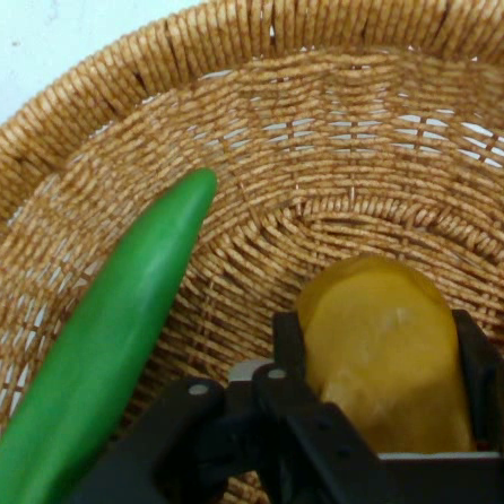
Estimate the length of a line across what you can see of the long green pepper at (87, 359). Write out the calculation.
True span ≈ 2.9 cm
Edge pixels: (56, 341), (134, 387)
Apparent span = √((134 - 56)² + (387 - 341)²) = 91 px
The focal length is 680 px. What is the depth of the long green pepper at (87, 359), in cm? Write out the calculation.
Distance from the camera = focal length · true span / apparent span = 680 · 2.9 / 91 = 21.7 cm
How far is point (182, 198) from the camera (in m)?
0.23
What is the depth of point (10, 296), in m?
0.23
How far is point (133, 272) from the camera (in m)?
0.22
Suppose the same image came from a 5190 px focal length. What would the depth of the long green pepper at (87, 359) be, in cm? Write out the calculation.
Distance from the camera = focal length · true span / apparent span = 5190 · 2.9 / 91 = 165.4 cm
